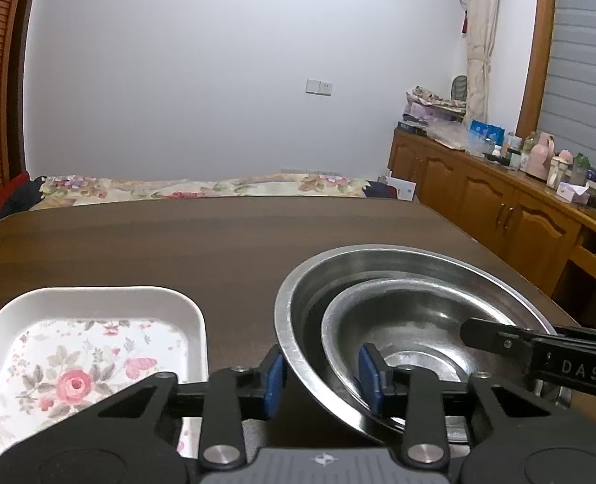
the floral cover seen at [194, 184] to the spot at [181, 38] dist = 1.06 m
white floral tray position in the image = [92, 304]
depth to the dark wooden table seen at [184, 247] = 0.34 m
